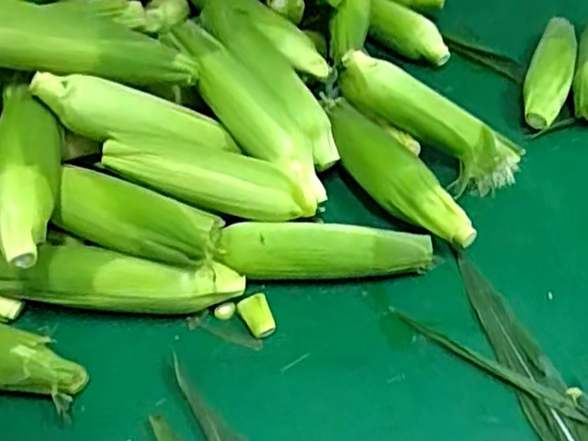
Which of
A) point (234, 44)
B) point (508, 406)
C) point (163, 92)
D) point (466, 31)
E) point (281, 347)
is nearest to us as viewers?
point (508, 406)

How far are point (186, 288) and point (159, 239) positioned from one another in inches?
1.94

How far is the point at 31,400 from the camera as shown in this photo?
0.57 metres

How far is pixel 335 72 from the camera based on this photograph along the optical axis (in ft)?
2.57

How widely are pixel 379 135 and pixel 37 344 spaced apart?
1.279 feet

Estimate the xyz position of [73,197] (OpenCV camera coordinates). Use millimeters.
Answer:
(-203, -22, 629)

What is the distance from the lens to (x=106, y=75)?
24.76 inches

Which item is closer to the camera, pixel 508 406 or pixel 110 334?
pixel 508 406

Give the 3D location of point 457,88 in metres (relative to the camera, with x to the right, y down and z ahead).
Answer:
(0.216, -0.174, 0.879)

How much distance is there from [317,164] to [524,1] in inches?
22.13

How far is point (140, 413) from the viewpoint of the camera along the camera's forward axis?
21.85 inches

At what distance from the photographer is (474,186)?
726 millimetres

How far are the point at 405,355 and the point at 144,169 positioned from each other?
0.943 feet

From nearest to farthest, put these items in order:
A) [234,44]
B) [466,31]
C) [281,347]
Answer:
[281,347] < [234,44] < [466,31]

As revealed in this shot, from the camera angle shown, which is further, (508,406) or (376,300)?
(376,300)

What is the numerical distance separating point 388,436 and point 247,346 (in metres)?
0.15

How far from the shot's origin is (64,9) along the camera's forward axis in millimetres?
656

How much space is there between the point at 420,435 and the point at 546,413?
10.6cm

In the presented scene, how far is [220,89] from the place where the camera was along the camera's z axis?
686 millimetres

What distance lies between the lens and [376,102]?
27.89 inches

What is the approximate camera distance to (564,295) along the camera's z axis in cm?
64.3

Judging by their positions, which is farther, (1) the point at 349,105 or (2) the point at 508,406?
(1) the point at 349,105

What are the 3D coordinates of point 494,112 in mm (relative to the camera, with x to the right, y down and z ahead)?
(249, -134, 824)
